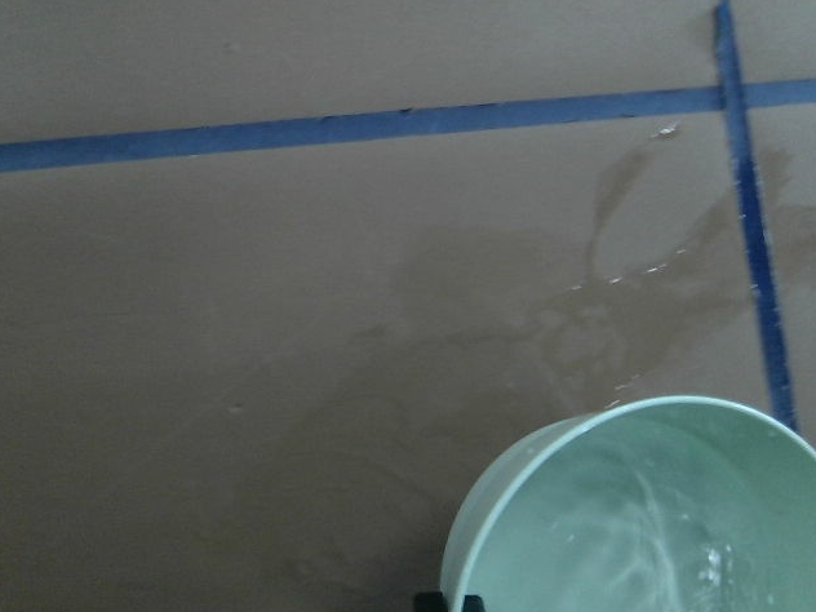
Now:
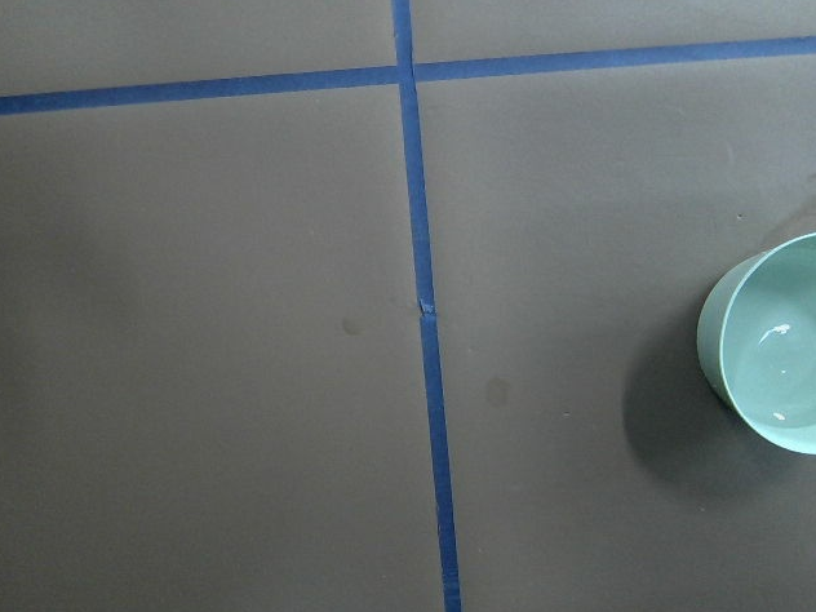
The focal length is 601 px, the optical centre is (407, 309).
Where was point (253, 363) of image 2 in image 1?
out of view
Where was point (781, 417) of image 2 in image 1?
out of view
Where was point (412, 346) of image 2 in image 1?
out of view
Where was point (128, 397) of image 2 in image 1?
out of view
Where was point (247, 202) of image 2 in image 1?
out of view
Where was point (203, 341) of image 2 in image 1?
out of view
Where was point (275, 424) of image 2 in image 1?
out of view
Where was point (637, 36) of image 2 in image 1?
[28, 124]
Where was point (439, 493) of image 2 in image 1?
out of view
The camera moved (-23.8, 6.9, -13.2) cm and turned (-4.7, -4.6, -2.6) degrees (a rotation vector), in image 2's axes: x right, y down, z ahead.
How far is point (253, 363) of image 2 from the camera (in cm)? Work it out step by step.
Same point in image 1: out of view, so can't triangulate
Estimated depth ≈ 33.7 cm
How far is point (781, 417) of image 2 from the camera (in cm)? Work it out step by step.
Same point in image 1: out of view, so can't triangulate
Estimated depth ≈ 34.9 cm
